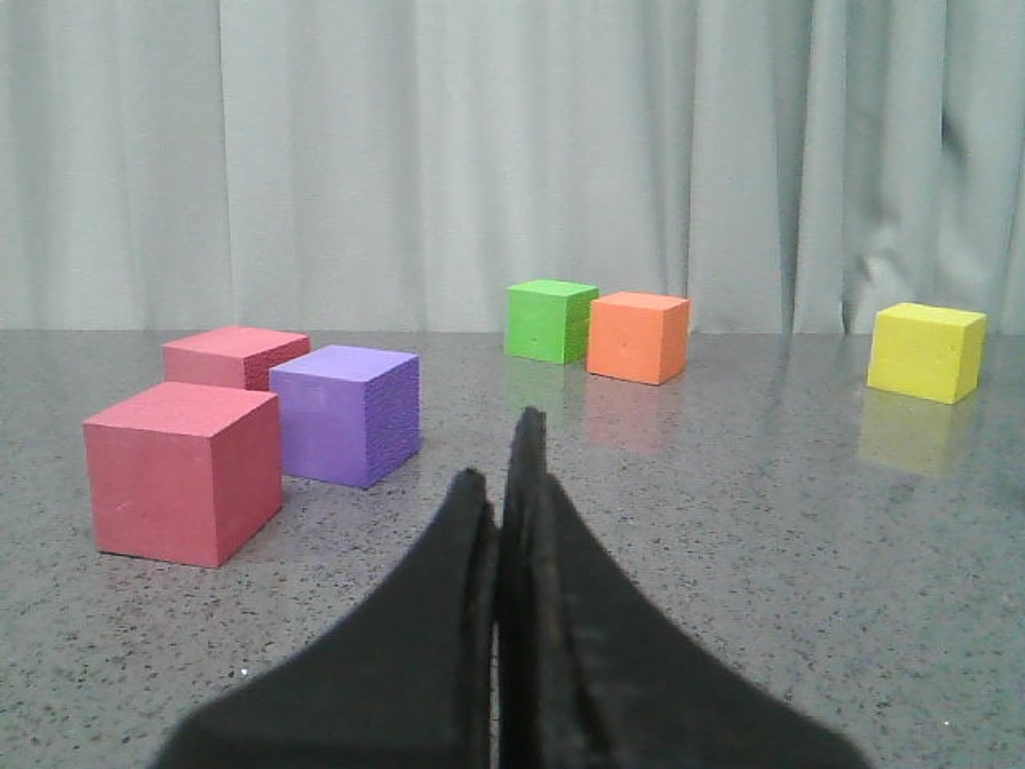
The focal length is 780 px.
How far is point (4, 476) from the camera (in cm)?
43.0
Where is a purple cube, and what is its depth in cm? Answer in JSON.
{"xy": [348, 414], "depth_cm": 41.1}
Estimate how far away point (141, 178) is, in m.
0.728
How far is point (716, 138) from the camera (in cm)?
73.2
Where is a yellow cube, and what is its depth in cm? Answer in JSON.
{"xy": [926, 351], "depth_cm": 58.5}
